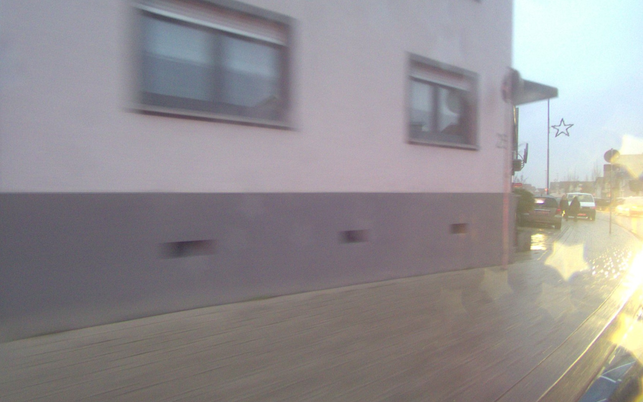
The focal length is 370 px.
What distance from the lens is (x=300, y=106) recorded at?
4.91 meters

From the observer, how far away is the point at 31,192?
3.35 meters

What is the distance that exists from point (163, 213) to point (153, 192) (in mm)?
242

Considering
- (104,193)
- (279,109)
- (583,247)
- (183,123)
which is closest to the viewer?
(104,193)

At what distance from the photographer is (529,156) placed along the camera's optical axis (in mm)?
21966

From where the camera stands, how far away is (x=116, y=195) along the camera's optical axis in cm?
371

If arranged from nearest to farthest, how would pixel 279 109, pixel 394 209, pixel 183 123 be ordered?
pixel 183 123 < pixel 279 109 < pixel 394 209

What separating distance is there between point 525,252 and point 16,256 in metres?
9.57

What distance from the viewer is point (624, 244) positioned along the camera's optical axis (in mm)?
11962

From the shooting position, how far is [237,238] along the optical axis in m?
4.38

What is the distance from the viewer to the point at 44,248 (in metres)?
3.36

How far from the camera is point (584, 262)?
26.6 feet

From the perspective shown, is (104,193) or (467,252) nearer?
(104,193)

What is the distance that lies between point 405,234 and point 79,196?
4.43 metres

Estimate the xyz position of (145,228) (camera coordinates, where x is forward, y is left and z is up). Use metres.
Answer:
(3.84, 1.85, -0.28)

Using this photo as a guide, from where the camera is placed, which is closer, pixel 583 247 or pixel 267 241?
pixel 267 241

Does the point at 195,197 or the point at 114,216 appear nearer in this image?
the point at 114,216

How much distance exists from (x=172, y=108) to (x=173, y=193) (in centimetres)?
90

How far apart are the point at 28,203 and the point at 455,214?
6.00 m

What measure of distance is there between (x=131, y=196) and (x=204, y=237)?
872mm

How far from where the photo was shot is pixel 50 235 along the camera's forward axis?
134 inches

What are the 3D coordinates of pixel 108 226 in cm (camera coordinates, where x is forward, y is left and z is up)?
(364, 213, -24)

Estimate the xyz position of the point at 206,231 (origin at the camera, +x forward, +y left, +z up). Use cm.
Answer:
(418, 131, -34)
